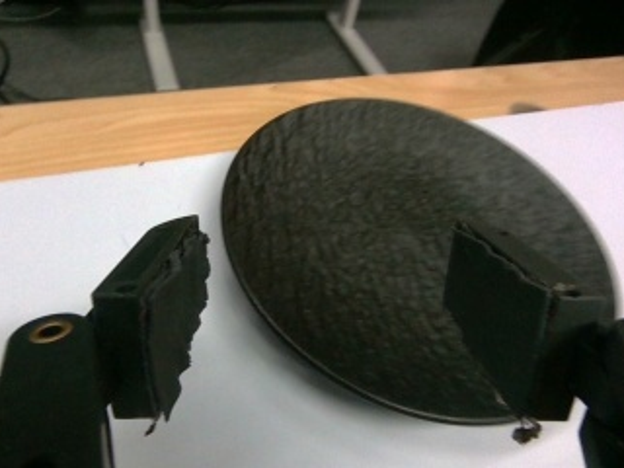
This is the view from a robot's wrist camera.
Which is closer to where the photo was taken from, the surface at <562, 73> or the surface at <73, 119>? The surface at <73, 119>.
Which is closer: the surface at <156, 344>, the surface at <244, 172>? The surface at <156, 344>.
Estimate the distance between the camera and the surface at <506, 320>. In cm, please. About 8 centimetres.
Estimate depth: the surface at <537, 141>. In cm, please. About 34 centimetres.
